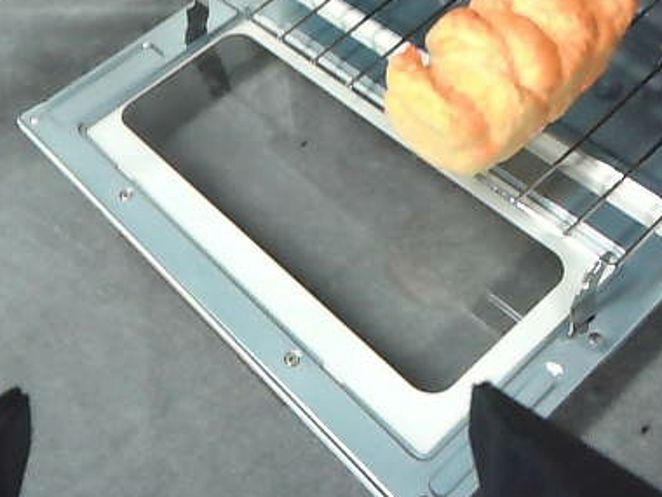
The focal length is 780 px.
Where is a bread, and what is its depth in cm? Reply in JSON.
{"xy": [516, 54], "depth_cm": 29.3}
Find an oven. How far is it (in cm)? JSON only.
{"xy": [377, 281], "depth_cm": 39.0}
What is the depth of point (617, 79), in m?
0.399
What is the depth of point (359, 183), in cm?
42.4
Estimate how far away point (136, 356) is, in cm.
38.7
